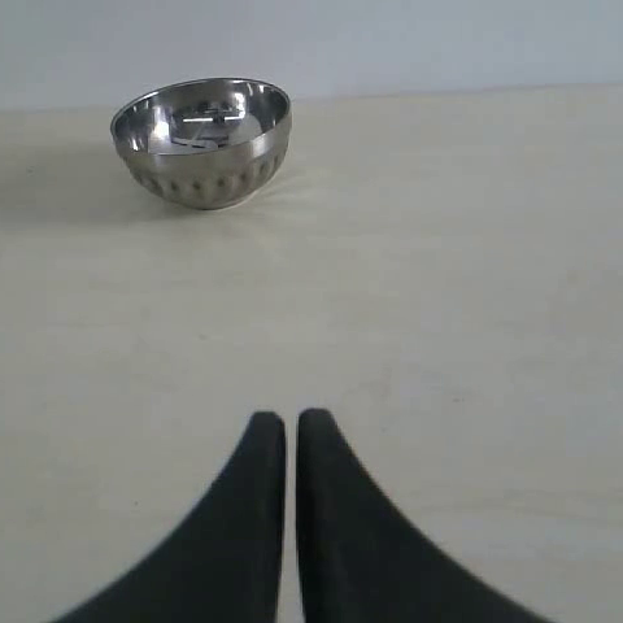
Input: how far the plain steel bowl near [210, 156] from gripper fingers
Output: 342 mm
